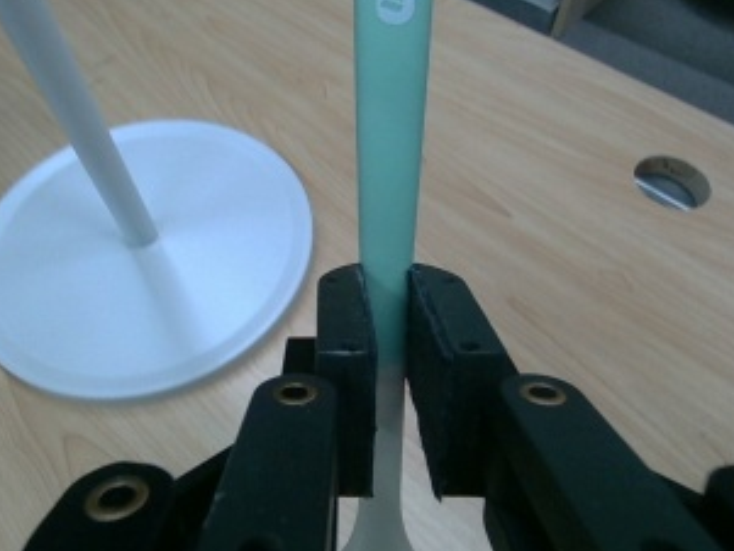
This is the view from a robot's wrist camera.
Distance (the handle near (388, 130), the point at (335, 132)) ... 31.2 cm
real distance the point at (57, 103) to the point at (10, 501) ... 18.6 cm
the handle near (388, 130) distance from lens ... 8.5 cm
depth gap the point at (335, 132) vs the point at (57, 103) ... 16.1 cm
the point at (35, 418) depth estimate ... 26.3 cm
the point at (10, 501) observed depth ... 24.1 cm
